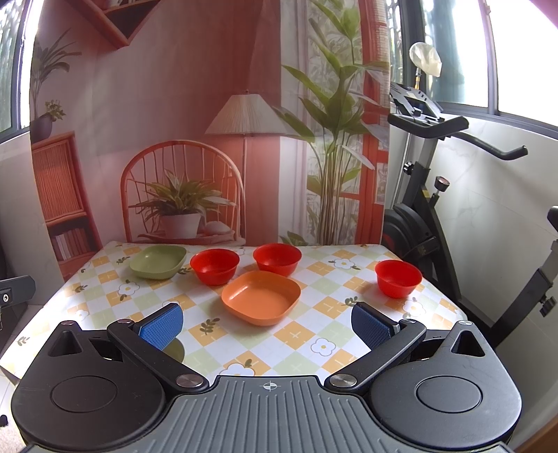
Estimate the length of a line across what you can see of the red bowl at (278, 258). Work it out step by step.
True size ≈ 11.5 cm
Opposite edges: (254, 251), (297, 263)
Apparent size = √((297 - 254)² + (263 - 251)²) = 45 px
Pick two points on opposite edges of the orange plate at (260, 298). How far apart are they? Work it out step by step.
True size ≈ 14.4 cm
Opposite edges: (231, 281), (289, 311)
Apparent size = √((289 - 231)² + (311 - 281)²) = 65 px
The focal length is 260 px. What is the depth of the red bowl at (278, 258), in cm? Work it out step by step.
Distance from the camera = focal length × true size / apparent size = 260 × 11.5 / 45 = 66.4 cm
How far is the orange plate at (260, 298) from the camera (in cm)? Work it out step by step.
Distance from the camera = focal length × true size / apparent size = 260 × 14.4 / 65 = 57.6 cm
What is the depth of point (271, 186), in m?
0.852
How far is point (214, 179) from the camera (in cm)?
81.5
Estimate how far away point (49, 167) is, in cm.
64.5
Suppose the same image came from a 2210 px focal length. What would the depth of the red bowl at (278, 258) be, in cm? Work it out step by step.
Distance from the camera = focal length × true size / apparent size = 2210 × 11.5 / 45 = 564.8 cm
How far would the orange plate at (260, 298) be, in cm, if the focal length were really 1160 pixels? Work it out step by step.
Distance from the camera = focal length × true size / apparent size = 1160 × 14.4 / 65 = 257.0 cm
